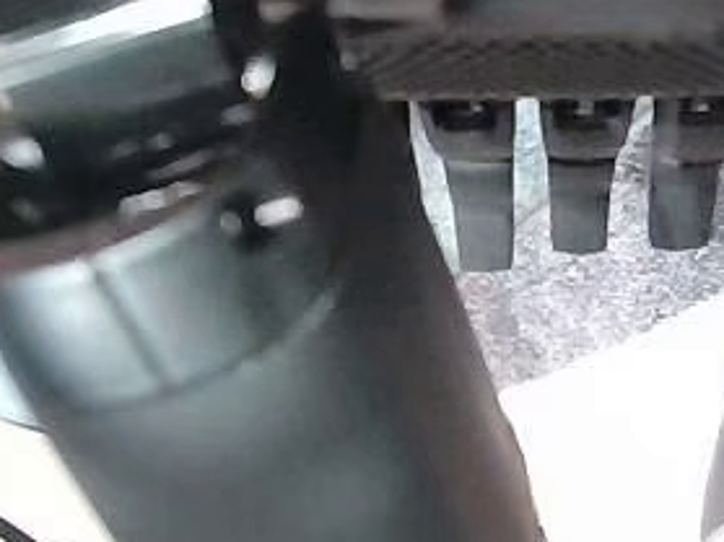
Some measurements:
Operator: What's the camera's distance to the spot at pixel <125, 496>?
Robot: It's about 70 mm away.
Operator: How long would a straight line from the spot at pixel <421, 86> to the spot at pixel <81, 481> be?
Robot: That's roughly 47 mm.
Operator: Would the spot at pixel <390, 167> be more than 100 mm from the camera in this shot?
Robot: No.
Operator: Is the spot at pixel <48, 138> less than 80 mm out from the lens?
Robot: Yes.
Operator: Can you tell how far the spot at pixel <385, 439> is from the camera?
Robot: It's about 68 mm away.
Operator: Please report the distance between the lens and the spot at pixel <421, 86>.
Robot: It's 75 mm away.
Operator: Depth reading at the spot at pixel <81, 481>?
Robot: Its depth is about 73 mm.
